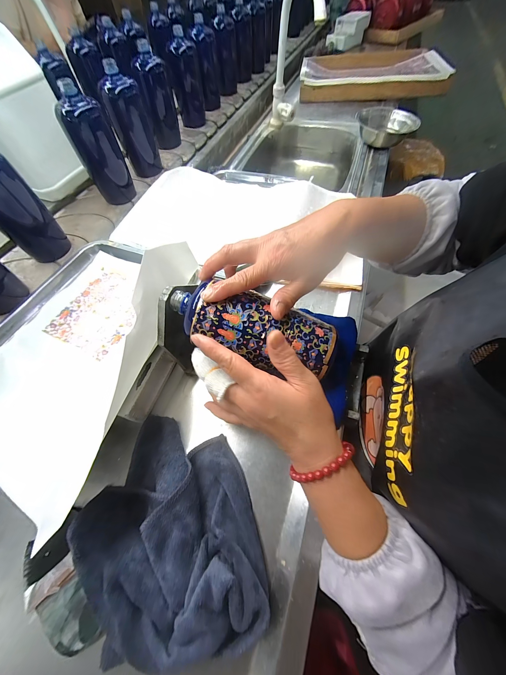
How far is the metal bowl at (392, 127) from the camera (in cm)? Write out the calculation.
Edges: (358, 122), (421, 122)
Actual size: about 17.7 cm
Apparent size = 421 - 358 = 63 px
Focal length: about 230 px
Depth = focal length * actual size / apparent size = 230 * 17.7 / 63 = 64.6 cm
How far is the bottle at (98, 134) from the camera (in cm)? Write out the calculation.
Edges: (60, 79), (125, 204)
Actual size: about 29.6 cm
Apparent size = sqrt((125 - 60)^2 + (204 - 79)^2) = 141 px
Depth = focal length * actual size / apparent size = 230 * 29.6 / 141 = 48.3 cm
